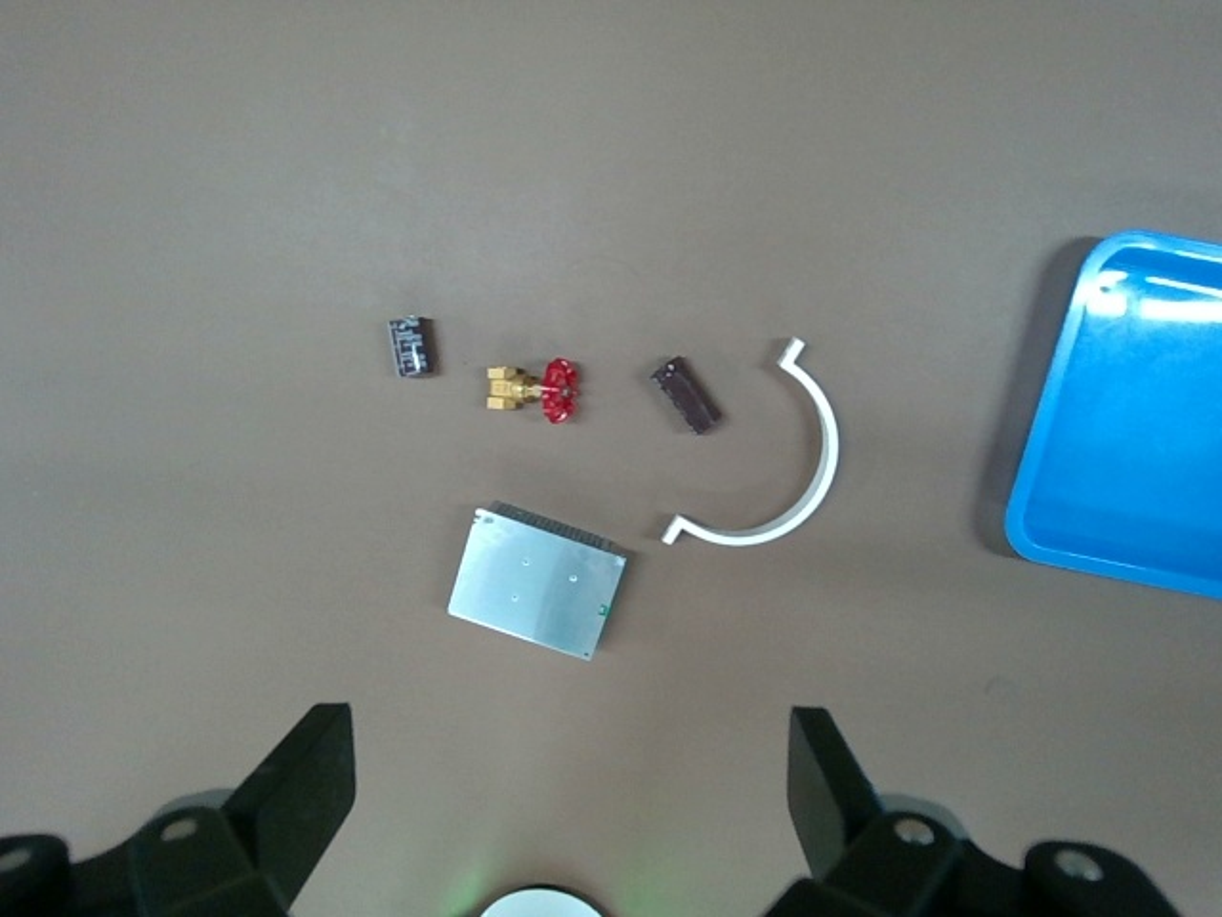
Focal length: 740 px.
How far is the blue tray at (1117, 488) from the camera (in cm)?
58.0
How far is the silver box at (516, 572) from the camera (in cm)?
61.9
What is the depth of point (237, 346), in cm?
63.5
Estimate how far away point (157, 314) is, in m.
0.634
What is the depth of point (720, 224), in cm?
59.2
